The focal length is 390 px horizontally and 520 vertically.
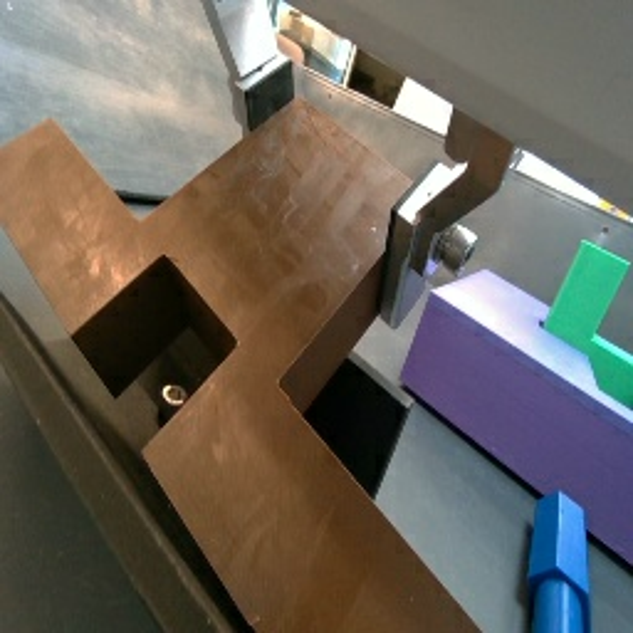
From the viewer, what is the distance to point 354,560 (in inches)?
2.89

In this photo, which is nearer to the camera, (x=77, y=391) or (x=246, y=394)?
(x=246, y=394)

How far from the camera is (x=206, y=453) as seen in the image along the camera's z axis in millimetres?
83

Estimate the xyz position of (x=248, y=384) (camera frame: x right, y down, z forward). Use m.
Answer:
(-0.014, 0.012, 0.090)

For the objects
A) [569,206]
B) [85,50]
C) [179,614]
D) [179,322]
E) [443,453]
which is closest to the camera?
[179,614]

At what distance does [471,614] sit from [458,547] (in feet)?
0.085

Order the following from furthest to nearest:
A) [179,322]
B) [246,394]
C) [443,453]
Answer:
[443,453]
[179,322]
[246,394]

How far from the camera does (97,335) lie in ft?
0.336

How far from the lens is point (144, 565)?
70 millimetres

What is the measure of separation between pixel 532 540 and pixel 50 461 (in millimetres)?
192

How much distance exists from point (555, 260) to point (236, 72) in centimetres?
47.0

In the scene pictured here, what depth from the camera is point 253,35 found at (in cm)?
12.7

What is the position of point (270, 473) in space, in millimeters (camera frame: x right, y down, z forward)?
(-8, 25, 81)

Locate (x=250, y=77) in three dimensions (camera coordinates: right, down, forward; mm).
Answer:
(-20, -60, 129)

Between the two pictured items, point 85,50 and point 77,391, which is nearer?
point 77,391

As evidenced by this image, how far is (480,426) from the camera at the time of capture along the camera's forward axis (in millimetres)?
230

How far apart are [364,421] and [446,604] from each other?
0.063 m

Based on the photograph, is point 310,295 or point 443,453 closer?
point 310,295

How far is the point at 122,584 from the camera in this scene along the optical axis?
102 millimetres

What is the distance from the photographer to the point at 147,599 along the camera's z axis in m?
0.067

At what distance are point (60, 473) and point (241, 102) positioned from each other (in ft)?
0.353

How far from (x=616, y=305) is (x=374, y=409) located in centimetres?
45.4

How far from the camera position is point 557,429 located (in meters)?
0.208
